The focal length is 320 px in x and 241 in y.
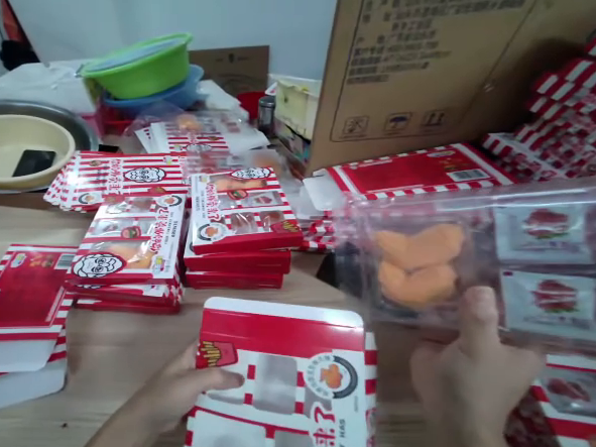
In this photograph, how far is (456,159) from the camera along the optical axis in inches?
20.85

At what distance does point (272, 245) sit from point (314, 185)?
0.664 feet

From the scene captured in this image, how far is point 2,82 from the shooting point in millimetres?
619

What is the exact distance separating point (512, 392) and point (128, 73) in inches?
34.39

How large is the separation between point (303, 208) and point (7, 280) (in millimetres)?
457

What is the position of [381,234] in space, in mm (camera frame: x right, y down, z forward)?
(63, 13, 289)

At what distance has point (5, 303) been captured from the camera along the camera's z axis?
12.83 inches

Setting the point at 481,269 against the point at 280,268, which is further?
the point at 280,268

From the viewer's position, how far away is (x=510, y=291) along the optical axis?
0.250 metres

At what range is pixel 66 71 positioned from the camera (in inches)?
30.39

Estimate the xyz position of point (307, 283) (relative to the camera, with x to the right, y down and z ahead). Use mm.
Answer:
(10, 114, 472)

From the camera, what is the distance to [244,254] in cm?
37.2

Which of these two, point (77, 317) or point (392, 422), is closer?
point (392, 422)

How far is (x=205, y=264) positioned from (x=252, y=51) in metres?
1.868

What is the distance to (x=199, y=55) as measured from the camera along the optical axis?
5.584 ft

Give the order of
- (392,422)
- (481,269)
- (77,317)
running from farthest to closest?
(77,317), (392,422), (481,269)

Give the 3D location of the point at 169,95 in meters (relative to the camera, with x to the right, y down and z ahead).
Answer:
(-0.326, -0.439, 0.769)

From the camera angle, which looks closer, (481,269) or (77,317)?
(481,269)

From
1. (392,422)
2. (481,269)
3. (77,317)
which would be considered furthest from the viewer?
(77,317)

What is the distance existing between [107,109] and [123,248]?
2.451 feet

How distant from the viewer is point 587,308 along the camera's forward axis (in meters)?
0.235

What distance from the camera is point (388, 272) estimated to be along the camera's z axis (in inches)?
11.06

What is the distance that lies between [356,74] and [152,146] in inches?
18.52
